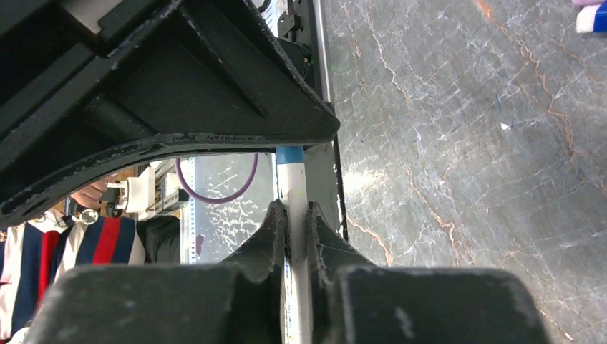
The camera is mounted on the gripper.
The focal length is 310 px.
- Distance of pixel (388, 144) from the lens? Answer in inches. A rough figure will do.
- ~11 in
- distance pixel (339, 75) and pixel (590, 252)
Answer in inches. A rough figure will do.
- ~10 in
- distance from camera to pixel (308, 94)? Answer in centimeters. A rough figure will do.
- ~13 cm
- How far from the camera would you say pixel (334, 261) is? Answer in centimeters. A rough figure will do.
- ~8 cm
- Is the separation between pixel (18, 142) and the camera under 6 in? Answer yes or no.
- yes
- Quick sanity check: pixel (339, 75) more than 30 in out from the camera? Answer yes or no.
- no
